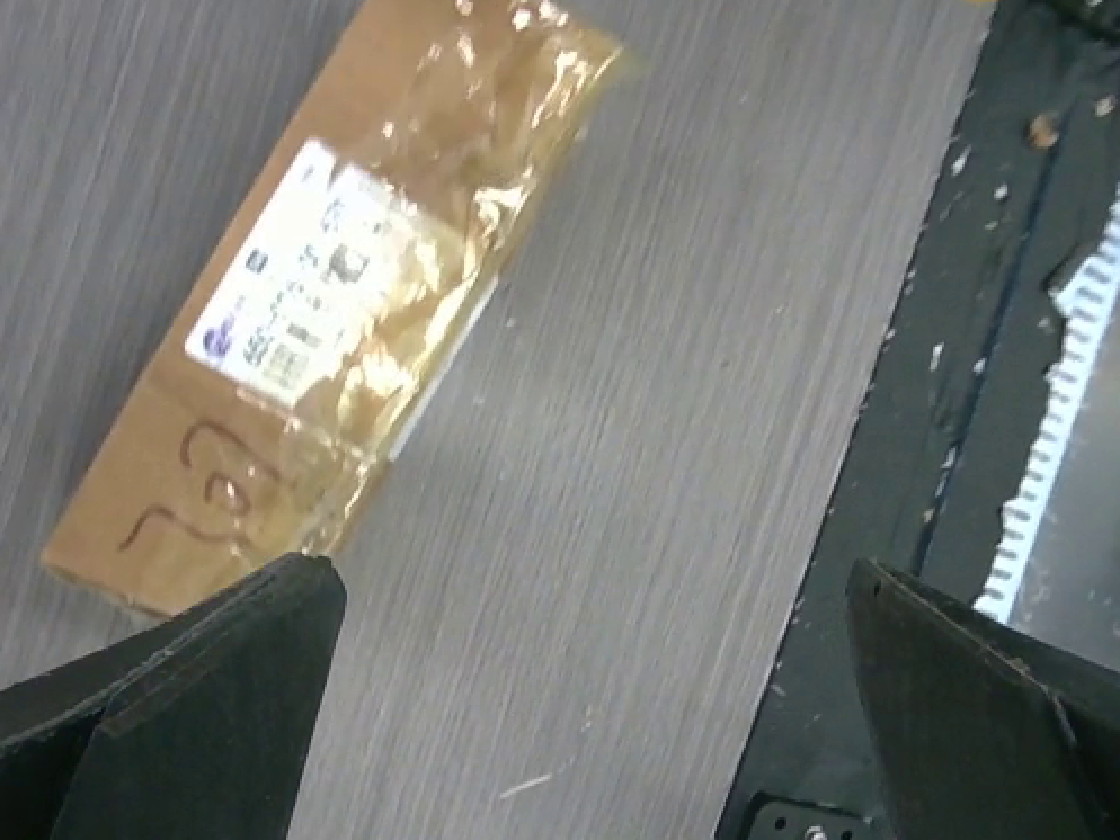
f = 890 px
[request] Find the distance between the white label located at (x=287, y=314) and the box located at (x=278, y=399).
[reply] 2.6 centimeters
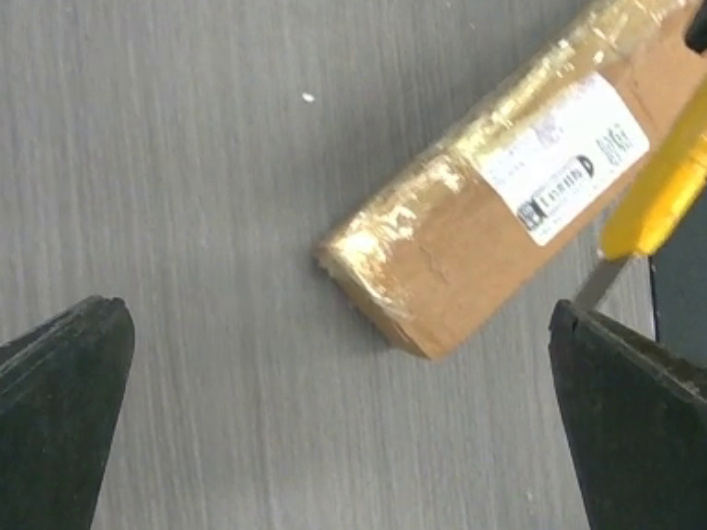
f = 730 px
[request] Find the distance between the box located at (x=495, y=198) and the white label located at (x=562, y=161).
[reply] 3.6 centimeters
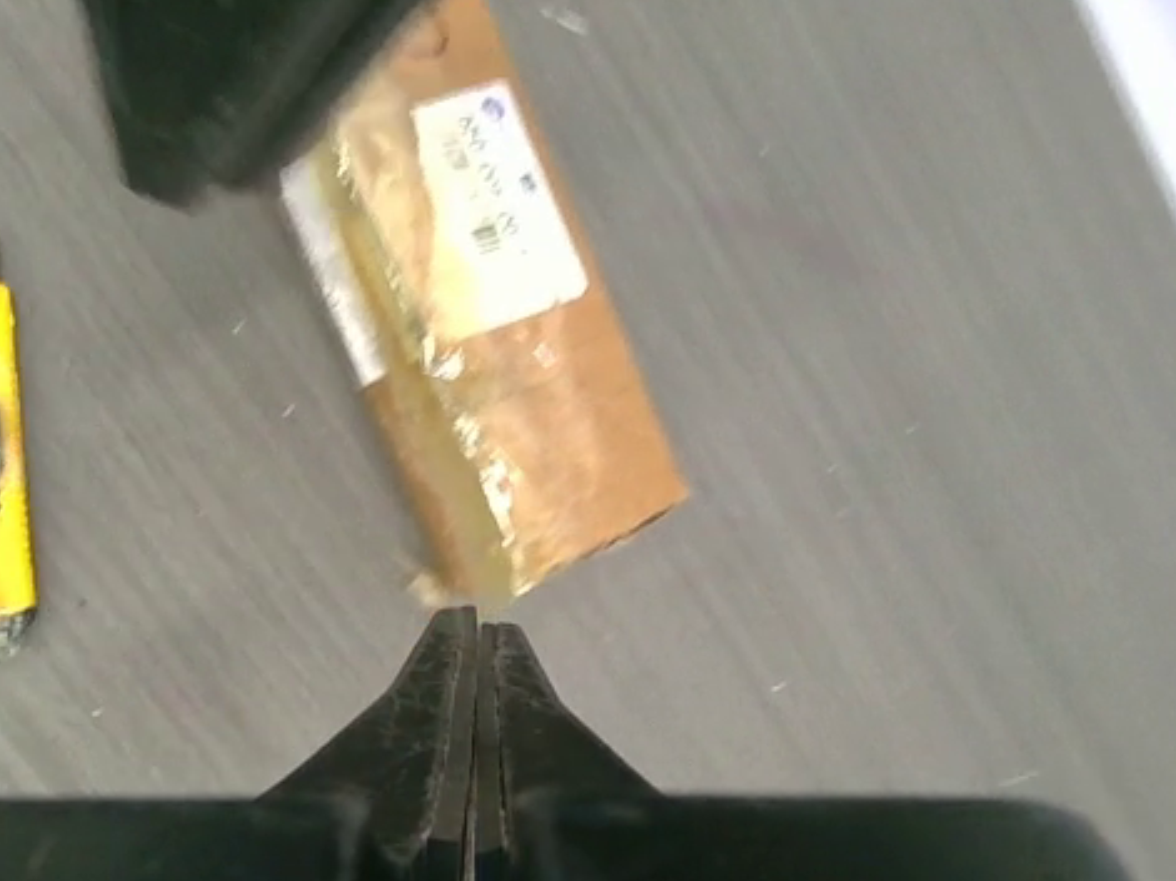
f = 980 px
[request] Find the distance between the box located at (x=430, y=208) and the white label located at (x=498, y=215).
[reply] 2.4 centimeters
